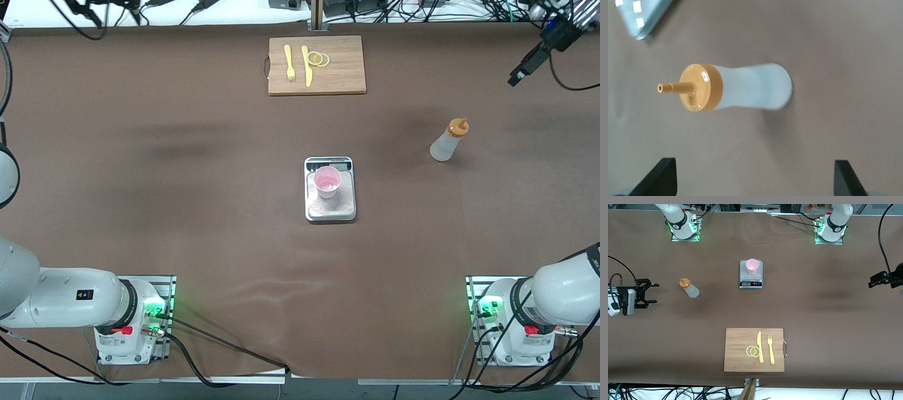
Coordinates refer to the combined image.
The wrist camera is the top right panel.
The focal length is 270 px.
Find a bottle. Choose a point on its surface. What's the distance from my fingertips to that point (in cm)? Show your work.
Where the fingertips would meet: pixel (757, 165), depth ≈ 16.4 cm
Bottle: pixel (739, 88), depth ≈ 30.7 cm
Forward = object depth − fingertip depth = 30.7 − 16.4 = 14.3 cm
Right of the fingertips ≈ -3.0 cm
Down from the fingertips ≈ -3.5 cm
Straight-line distance = √(forward² + right² + down²) = √(14.3² + (-3.0)² + (-3.5)²) = 15.0 cm
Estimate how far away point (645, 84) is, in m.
0.618
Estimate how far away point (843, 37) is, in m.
0.363
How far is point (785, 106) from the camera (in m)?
0.406
